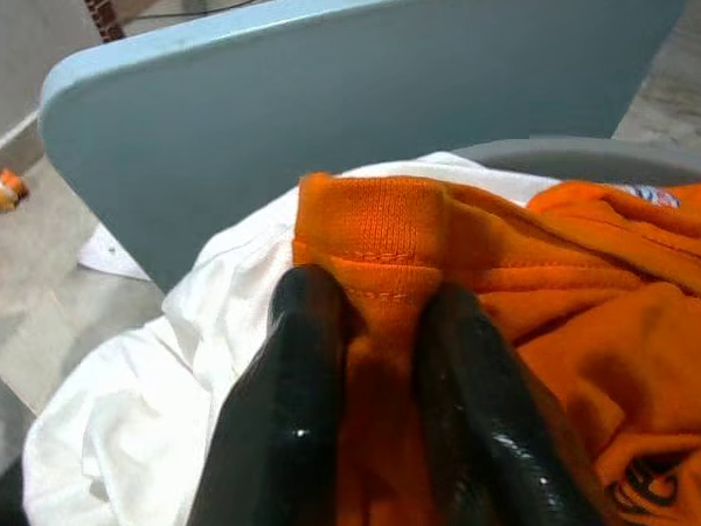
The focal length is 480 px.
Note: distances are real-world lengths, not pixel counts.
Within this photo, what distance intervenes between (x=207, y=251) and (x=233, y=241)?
1.3 cm

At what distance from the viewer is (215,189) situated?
0.971ft

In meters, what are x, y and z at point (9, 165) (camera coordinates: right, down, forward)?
(-0.788, -0.226, 1.089)

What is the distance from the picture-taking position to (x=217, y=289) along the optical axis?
0.180 m

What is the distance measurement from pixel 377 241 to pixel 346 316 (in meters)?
0.014

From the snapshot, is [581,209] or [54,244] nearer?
[581,209]

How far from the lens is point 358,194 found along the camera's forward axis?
82 mm

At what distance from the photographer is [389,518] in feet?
0.306

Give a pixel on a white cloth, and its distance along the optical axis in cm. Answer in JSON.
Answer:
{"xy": [145, 388], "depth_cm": 18.7}

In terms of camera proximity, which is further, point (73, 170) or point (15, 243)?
point (15, 243)

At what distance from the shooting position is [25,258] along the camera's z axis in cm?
99.7

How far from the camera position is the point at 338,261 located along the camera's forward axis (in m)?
0.084

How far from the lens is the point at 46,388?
0.843 metres

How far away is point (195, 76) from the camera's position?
24.1cm

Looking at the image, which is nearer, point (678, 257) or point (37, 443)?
point (678, 257)

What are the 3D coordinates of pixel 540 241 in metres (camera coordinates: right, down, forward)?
(0.052, -0.006, 0.130)

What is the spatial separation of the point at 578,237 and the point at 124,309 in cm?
95.0

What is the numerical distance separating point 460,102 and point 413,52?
0.053m
